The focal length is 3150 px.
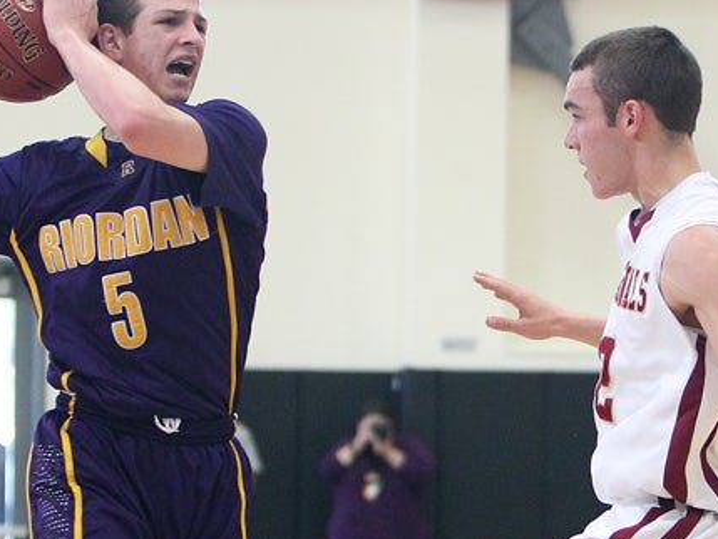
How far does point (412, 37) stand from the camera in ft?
62.6

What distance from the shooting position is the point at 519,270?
19207 millimetres

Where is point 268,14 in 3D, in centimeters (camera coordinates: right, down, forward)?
(-55, -156, 1928)

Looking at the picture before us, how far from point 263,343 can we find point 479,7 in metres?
2.42

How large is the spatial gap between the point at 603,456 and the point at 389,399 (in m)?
12.7

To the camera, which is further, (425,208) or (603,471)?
(425,208)

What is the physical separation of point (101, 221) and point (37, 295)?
0.28 meters

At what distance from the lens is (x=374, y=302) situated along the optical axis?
760 inches

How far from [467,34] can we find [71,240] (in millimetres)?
12418

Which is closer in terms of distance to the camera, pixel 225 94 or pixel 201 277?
pixel 201 277

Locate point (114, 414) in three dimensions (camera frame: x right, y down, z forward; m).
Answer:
(-0.50, 0.30, 6.43)

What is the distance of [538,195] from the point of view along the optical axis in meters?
19.2

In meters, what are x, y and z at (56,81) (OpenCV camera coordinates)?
(-0.68, -0.42, 7.03)

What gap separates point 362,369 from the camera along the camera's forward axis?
19.2m

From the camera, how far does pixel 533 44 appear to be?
62.6 feet

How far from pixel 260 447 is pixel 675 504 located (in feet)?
42.3

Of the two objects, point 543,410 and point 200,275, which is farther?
point 543,410

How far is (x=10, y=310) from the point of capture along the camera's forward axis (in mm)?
19523

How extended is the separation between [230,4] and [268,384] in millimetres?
2343

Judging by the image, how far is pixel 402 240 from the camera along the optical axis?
1935cm

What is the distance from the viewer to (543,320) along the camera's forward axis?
25.1 feet
